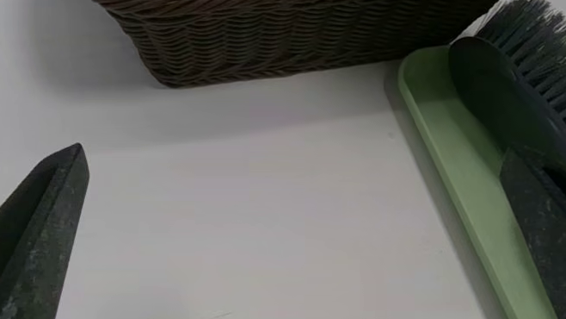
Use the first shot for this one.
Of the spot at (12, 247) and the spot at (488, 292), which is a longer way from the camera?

Comparing the spot at (488, 292) and the spot at (12, 247), the more distant object is the spot at (488, 292).

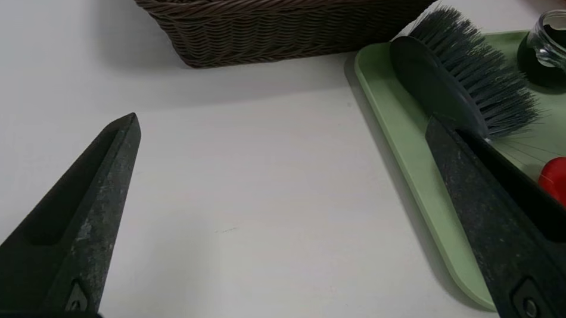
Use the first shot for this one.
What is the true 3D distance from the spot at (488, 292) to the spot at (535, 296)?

The 3D distance between the spot at (488, 292) and the spot at (535, 296) comes to 2.4 cm.

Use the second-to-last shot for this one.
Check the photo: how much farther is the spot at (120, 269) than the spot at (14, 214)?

The extra depth of the spot at (120, 269) over the spot at (14, 214) is 20.8 cm.

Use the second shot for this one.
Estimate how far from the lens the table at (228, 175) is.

The z-distance from the camera to the table at (228, 175) is 31.3 cm.

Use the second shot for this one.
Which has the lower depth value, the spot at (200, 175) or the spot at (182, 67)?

Between the spot at (200, 175) and the spot at (182, 67), the one closer to the camera is the spot at (200, 175).

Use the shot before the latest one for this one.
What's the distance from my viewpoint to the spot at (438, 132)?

The estimated depth of the spot at (438, 132) from the camera is 37.8 cm.

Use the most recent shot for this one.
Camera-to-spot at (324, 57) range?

In camera coordinates, the spot at (324, 57) has a depth of 40.2 cm.

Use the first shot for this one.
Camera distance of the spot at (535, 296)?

The distance between the lens and the spot at (535, 296) is 30.6 cm.

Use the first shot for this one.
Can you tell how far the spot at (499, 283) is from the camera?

The estimated depth of the spot at (499, 283) from the camera is 30.1 cm.

